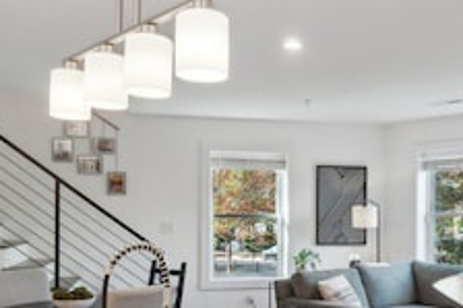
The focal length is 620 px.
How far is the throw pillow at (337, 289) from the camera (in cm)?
532.8
